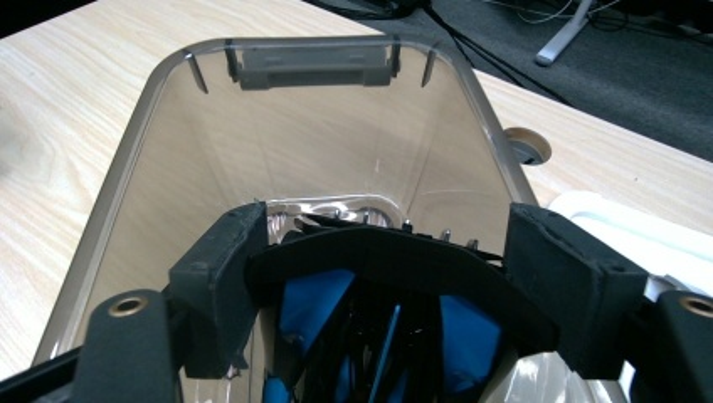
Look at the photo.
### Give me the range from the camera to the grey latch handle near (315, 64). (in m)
0.212 m.

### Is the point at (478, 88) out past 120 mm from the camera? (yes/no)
Yes.

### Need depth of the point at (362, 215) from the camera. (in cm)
28.7 cm.

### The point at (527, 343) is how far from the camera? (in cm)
7.7 cm.

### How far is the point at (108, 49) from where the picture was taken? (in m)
0.414 m.

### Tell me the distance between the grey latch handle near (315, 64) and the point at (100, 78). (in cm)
30.6 cm.

